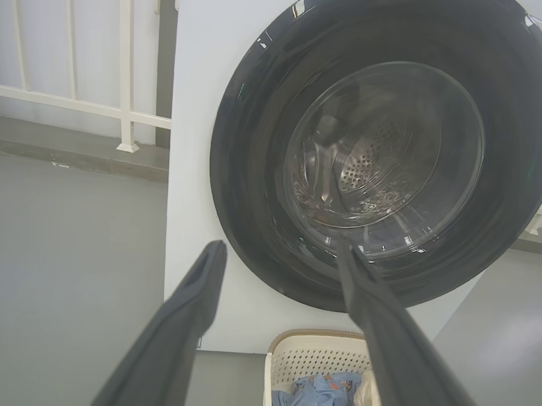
ok so the surface at (136, 325) and the surface at (377, 259), which one is further away from the camera in this shot
Tell me briefly. Answer: the surface at (136, 325)
Range to the surface at (187, 162)? Tell me briefly. Answer: Looks like 15.1 in.
Let me know the depth of the surface at (344, 340). Tell me briefly. Answer: 21.0 in or so.
Estimate depth: the surface at (347, 124). Tell me briefly. Answer: About 15.9 in from the camera.
how far is the surface at (377, 259) from the surface at (187, 162) in real life
Tell me briefly. Answer: roughly 13.6 in
Based on this photo, what's the distance between the surface at (347, 124) and the surface at (344, 340)? Answer in a sentence. Answer: My estimate is 16.4 in.
What's the z-distance of the surface at (281, 224) from the camera? Tell me briefly. Answer: About 16.9 in.
